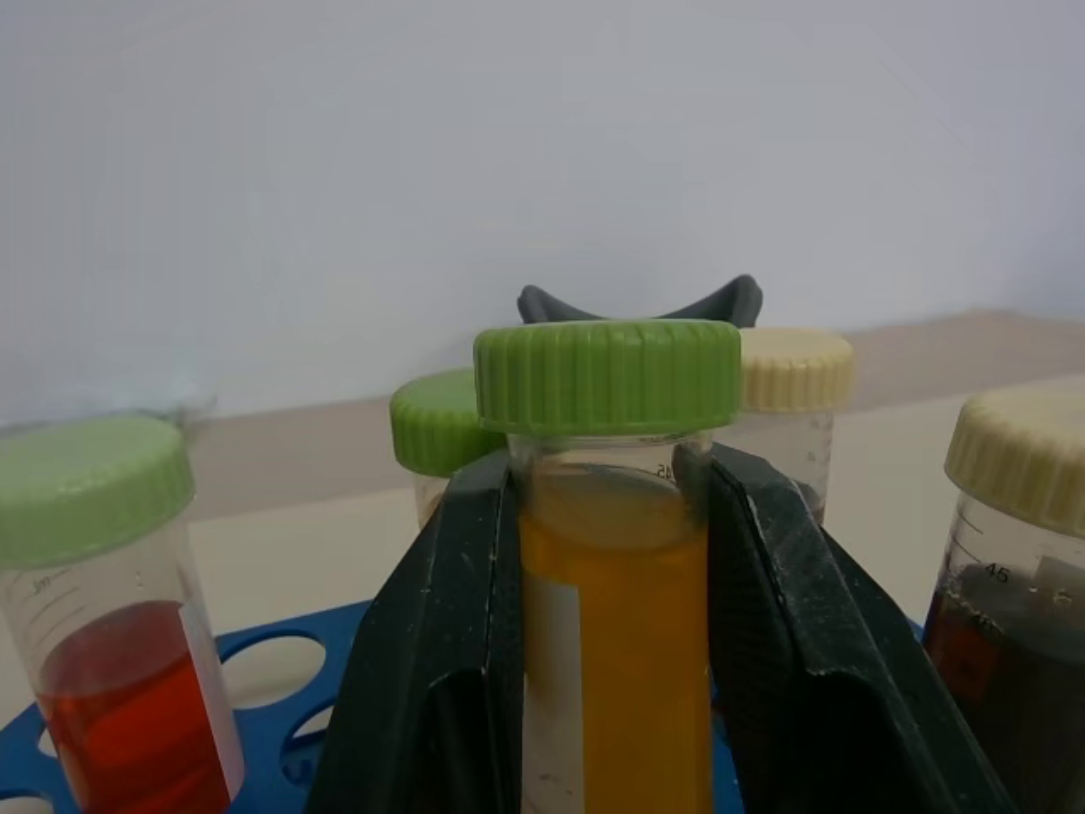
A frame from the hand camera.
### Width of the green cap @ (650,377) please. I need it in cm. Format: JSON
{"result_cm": 1.2}

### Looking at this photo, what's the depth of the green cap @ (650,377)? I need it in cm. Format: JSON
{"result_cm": 7.3}

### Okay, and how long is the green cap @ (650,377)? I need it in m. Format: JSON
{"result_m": 0.032}

